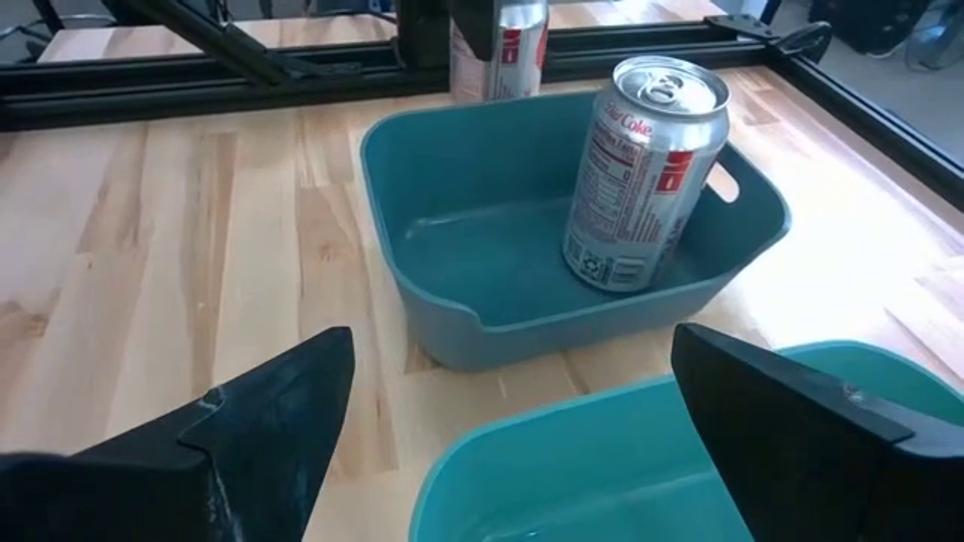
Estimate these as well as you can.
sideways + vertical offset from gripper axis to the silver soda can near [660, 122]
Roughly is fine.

right by 7 cm; up by 4 cm

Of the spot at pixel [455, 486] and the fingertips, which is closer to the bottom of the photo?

the spot at pixel [455, 486]

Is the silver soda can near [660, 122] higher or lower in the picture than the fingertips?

higher

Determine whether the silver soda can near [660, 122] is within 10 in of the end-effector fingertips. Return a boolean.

true

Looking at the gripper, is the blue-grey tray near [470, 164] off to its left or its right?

left

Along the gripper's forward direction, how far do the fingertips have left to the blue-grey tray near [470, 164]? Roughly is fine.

about 22 cm

